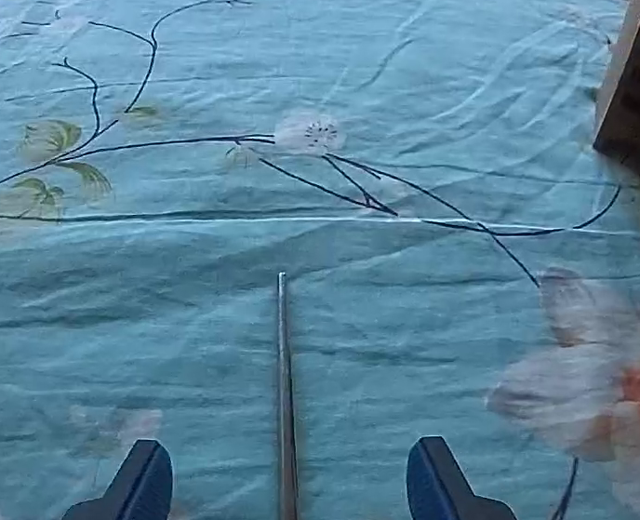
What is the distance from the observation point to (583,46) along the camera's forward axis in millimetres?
348

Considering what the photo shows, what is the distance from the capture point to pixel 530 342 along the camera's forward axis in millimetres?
183

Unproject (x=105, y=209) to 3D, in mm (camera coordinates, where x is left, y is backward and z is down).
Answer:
(79, -201, -19)

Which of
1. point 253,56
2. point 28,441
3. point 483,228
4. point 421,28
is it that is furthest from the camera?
point 421,28

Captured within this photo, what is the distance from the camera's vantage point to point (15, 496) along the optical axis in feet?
0.425

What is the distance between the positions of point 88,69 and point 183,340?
17.2 centimetres

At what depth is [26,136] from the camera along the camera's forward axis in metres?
0.227

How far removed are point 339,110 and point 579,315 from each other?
0.137 metres

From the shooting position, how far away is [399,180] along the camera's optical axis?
22.8cm

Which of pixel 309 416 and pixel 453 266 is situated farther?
pixel 453 266

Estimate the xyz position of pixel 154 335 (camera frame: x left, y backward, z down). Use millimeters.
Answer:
(50, -169, 23)

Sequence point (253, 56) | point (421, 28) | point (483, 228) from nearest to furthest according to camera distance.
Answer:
point (483, 228)
point (253, 56)
point (421, 28)

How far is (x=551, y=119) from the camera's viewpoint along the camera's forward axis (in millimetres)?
277

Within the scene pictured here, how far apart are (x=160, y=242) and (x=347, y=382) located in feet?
0.265

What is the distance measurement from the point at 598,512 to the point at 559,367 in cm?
5.0

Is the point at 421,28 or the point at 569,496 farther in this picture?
the point at 421,28

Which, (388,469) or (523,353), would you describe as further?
(523,353)

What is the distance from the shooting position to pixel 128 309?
175 mm

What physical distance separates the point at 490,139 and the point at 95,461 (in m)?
0.214

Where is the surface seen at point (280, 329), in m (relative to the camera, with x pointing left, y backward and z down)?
(0.012, -0.176, 0.021)

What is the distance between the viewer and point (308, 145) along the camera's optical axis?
0.236 metres

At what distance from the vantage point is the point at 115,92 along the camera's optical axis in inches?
9.94

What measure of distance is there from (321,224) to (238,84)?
9.9 cm
